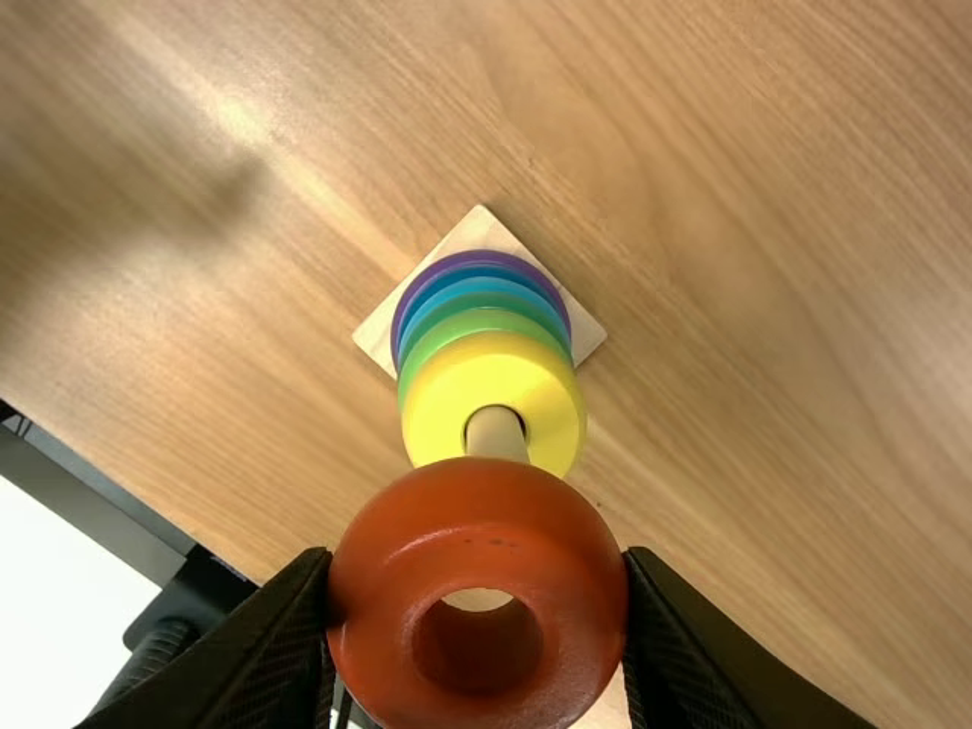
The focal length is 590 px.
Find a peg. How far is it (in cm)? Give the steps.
Location: (495, 436)
Edges: (465, 428), (524, 436)
Apparent size = sqrt((524 - 465)**2 + (436 - 428)**2) = 60 px
Actual size ~ 1.5 cm
Depth = focal length * actual size / apparent size = 590 * 1.5 / 60 = 14.8 cm
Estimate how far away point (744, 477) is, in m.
0.313
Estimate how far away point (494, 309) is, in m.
0.178
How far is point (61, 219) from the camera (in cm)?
26.6
